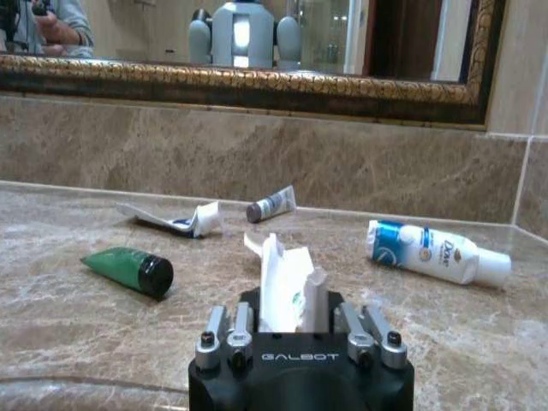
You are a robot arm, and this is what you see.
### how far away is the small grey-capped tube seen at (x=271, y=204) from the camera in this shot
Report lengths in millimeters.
Close to 447 millimeters.

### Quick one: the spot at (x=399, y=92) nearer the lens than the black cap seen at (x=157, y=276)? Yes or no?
no

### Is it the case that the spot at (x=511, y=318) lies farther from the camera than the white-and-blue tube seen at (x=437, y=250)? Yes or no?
no

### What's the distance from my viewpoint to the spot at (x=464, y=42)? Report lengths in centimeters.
46.2 centimeters, roughly.

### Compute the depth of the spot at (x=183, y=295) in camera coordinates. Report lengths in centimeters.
It's about 24.3 centimeters away.

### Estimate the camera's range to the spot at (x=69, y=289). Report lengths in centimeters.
Estimated at 23.8 centimeters.

